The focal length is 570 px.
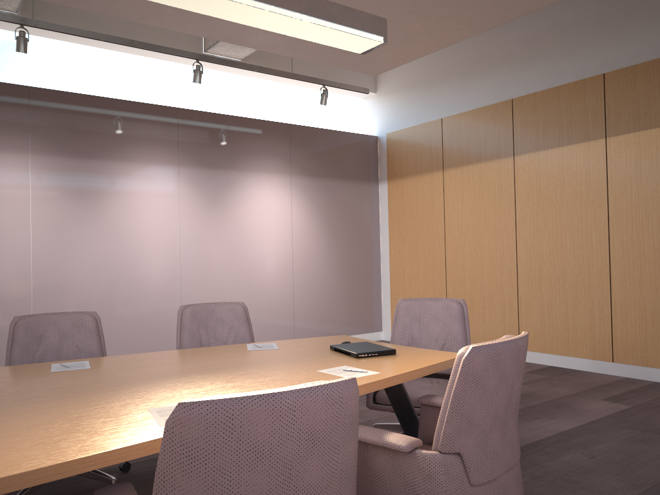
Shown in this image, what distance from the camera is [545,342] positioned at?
20.7 ft

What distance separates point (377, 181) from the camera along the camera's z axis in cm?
852

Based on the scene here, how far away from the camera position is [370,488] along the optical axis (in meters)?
2.03

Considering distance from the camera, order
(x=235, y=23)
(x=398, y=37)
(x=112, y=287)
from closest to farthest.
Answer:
(x=235, y=23) < (x=398, y=37) < (x=112, y=287)

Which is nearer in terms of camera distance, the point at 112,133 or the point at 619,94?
the point at 619,94

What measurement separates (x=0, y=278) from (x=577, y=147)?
5.98 m

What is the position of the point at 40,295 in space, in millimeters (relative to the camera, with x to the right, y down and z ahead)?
(-2920, 484, 5761)

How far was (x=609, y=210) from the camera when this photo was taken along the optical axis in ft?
18.8

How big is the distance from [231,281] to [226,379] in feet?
15.5

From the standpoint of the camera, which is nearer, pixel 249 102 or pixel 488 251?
pixel 488 251

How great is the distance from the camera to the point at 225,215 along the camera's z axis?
701cm

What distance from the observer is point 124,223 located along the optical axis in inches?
247

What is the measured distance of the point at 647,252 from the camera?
5.45 metres

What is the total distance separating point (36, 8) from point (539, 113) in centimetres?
543

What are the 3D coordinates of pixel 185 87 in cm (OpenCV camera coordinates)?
(-179, -199, 710)

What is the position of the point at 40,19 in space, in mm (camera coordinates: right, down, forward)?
(-2959, -2334, 5838)

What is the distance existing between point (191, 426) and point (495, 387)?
1110mm

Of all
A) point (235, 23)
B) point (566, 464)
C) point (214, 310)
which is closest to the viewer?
point (566, 464)

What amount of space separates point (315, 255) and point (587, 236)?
11.3ft

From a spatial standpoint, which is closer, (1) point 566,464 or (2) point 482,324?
(1) point 566,464

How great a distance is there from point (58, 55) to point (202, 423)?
244 inches

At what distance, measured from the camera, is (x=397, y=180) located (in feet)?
26.9

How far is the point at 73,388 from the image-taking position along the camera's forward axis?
2256mm
